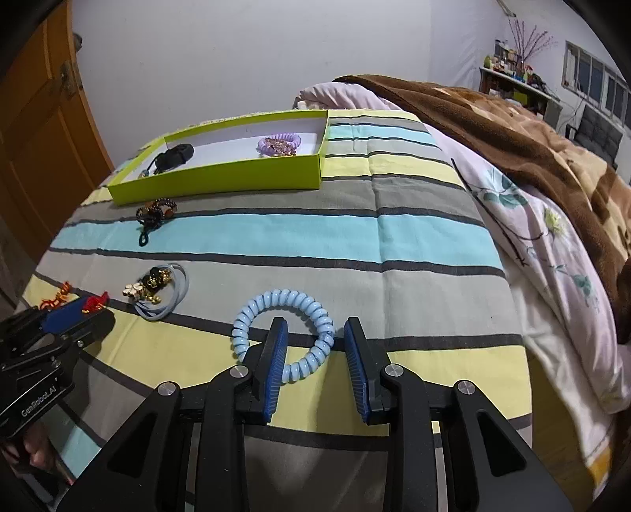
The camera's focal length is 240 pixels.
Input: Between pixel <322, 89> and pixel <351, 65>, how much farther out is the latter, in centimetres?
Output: 50.1 cm behind.
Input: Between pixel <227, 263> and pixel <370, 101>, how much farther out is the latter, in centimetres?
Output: 29.5 cm behind.
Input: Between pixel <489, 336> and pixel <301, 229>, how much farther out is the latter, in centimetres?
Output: 6.6 cm behind.
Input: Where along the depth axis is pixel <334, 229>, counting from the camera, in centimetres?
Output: That's 17.3 cm.
